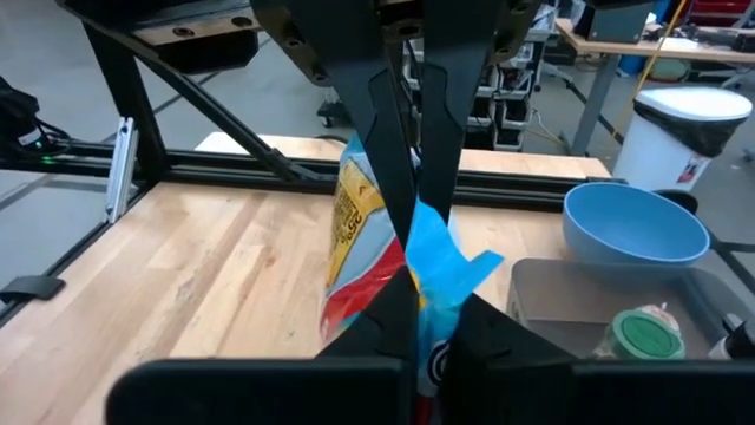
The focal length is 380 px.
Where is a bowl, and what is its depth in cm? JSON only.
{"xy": [628, 228], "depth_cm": 48.2}
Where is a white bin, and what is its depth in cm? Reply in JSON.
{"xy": [658, 164], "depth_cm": 175.2}
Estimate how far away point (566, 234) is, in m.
0.447
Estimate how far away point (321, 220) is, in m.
0.537
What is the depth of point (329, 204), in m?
0.569
